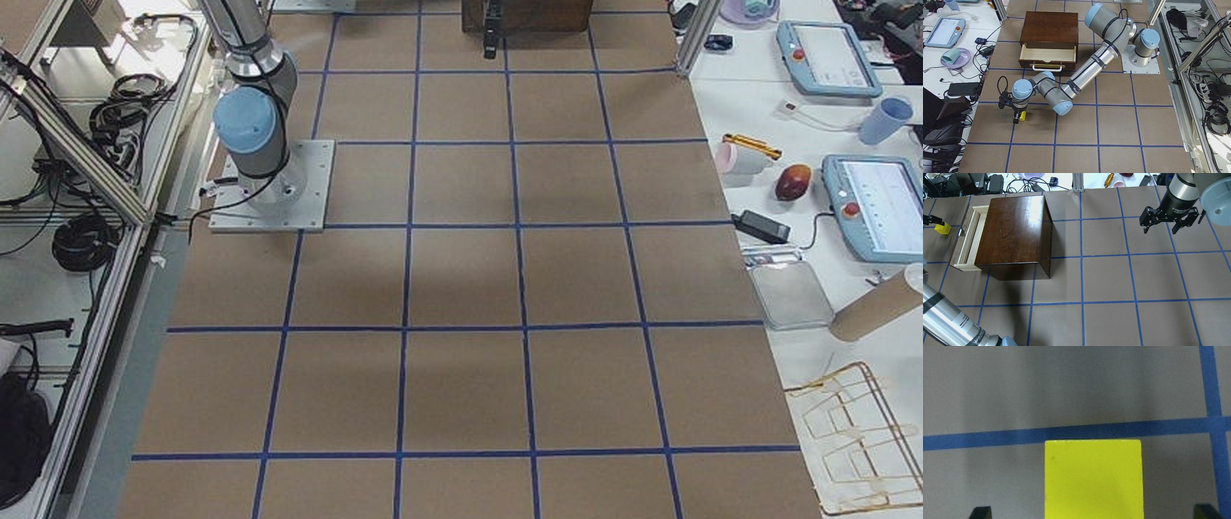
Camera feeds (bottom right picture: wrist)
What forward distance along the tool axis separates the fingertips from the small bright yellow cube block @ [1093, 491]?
0.008 meters
